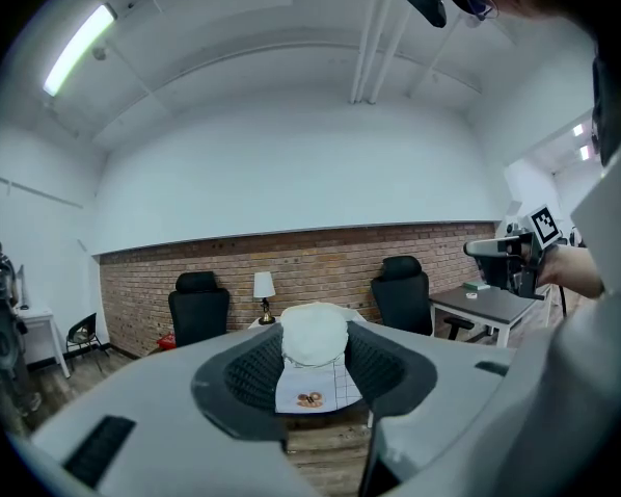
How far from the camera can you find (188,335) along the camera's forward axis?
0.993m

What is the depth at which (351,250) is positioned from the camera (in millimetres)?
1289

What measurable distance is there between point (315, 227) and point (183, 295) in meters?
1.234

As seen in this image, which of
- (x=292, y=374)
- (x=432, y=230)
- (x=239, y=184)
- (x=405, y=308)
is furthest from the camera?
(x=432, y=230)

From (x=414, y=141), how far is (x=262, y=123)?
1.521 meters

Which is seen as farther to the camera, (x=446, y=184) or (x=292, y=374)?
(x=446, y=184)

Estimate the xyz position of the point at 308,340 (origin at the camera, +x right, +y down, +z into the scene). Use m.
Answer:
(-0.001, 0.053, 0.083)

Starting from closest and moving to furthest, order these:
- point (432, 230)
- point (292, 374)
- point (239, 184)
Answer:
point (292, 374), point (239, 184), point (432, 230)

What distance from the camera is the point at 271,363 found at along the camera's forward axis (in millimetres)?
76

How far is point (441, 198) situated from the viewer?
3.915 ft

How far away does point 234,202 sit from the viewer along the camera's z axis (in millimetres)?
1168

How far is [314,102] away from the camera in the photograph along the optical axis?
4.109 ft

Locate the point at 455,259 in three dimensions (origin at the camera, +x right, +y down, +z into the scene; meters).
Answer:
(1.507, 0.115, 1.288)

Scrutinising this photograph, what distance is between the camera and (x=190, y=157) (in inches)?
47.39

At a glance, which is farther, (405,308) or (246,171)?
(246,171)

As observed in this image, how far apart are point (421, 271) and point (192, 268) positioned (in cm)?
203.0

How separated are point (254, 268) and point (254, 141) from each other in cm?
113.2

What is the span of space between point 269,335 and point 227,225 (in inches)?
49.90

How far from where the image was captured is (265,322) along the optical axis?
1.073 meters

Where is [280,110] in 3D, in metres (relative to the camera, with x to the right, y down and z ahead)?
(-0.293, -1.360, 1.241)

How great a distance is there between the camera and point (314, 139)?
1.213m

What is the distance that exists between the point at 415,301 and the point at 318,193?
115.8 cm

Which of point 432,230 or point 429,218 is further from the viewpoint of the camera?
point 432,230
